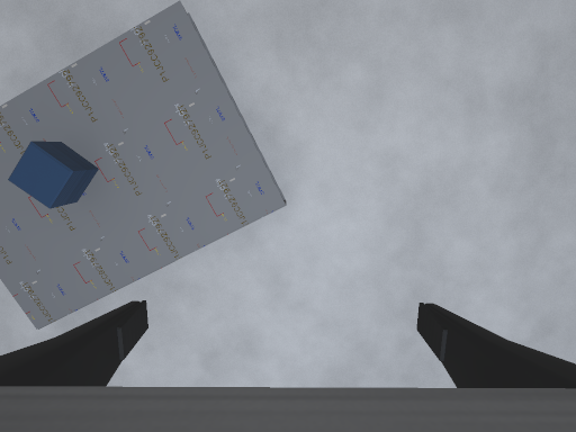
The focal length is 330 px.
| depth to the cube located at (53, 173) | 7.4 inches. |
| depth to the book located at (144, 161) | 8.4 inches. |
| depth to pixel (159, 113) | 8.2 inches. |
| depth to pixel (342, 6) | 8.3 inches. |
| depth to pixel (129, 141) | 8.3 inches. |
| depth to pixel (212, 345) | 10.2 inches. |
